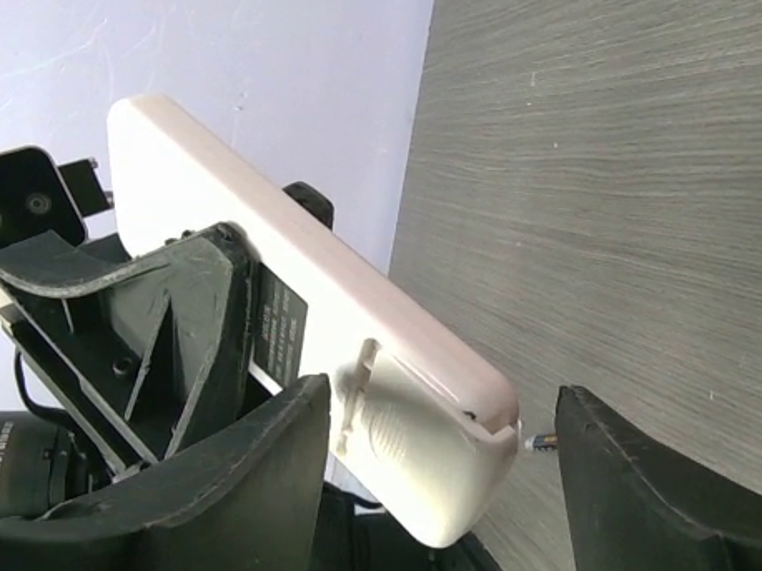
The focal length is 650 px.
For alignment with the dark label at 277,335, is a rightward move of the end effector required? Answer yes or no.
no
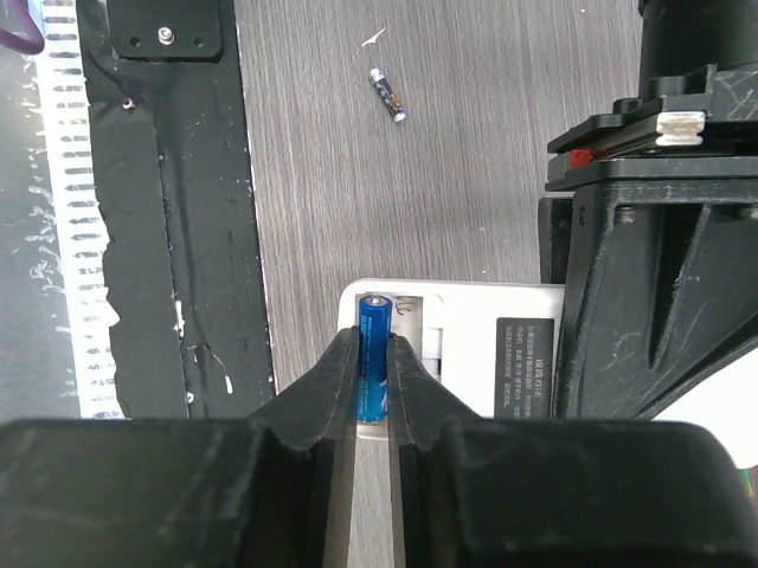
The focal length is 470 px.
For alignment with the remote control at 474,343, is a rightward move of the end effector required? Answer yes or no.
yes
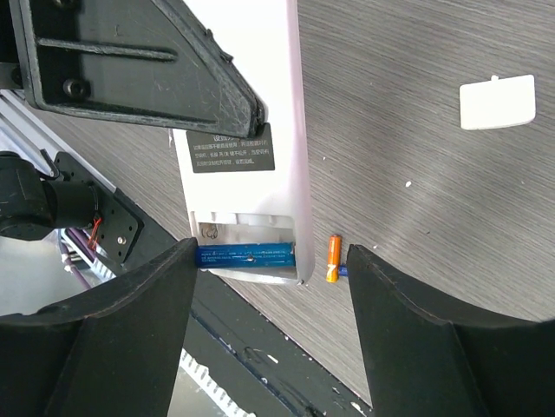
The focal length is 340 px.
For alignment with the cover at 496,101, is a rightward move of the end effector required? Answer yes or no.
yes
